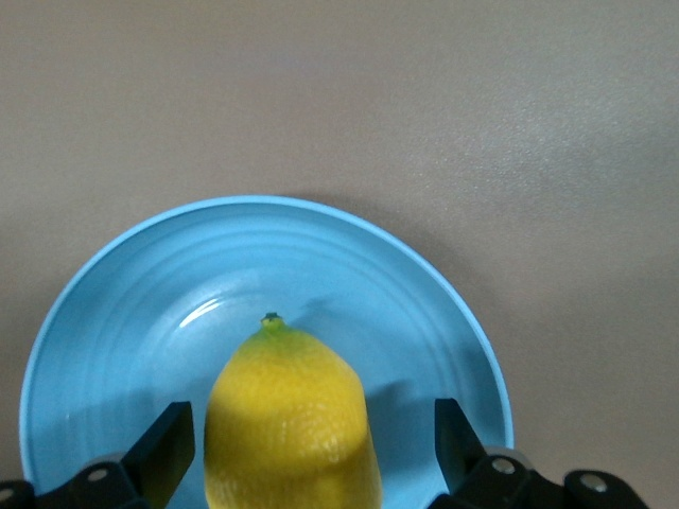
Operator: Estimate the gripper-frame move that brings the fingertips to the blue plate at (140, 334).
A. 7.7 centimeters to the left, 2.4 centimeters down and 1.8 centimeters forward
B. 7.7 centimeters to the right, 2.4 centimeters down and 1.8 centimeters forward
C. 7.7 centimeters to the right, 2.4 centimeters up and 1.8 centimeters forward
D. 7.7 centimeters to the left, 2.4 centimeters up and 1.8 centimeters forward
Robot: D
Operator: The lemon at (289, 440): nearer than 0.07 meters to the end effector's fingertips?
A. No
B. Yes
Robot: B
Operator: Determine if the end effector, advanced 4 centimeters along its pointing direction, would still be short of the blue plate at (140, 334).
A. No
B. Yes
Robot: A
